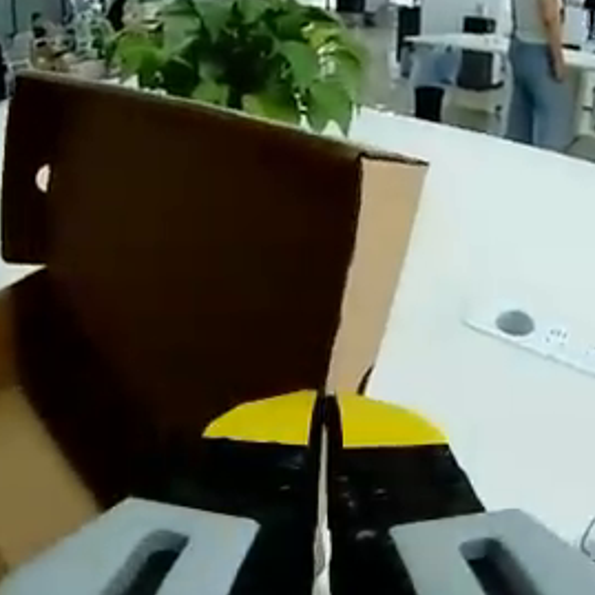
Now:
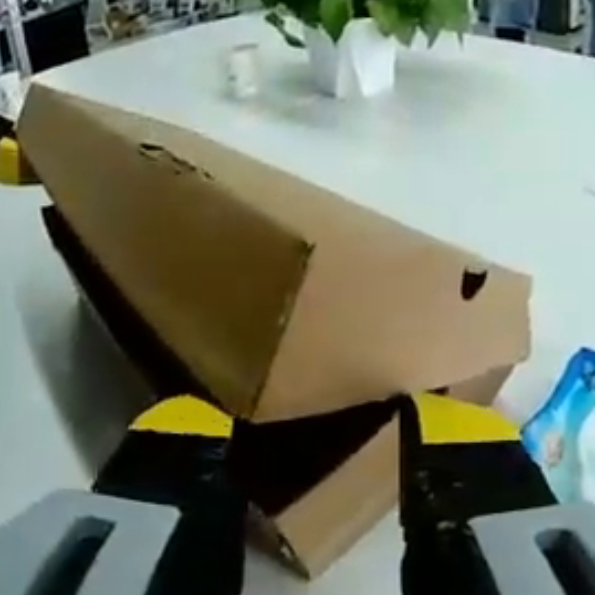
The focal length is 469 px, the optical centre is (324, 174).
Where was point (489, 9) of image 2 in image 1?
[411, 66]
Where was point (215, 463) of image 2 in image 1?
on the gripper
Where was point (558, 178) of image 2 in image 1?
[432, 305]
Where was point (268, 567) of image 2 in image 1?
out of view
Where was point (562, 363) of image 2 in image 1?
hidden
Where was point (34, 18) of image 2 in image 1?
out of view
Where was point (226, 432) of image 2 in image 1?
on the gripper
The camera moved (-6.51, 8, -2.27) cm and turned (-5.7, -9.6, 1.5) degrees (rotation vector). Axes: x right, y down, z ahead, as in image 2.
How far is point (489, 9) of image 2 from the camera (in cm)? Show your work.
Match in image 1: (411, 66)
Lens distortion: too large to triangulate
Depth by eye ≈ 415.0 cm
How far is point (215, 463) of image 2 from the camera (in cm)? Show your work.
Match in image 1: it moves with the camera, so can't triangulate
Depth by eye ≈ 7.2 cm
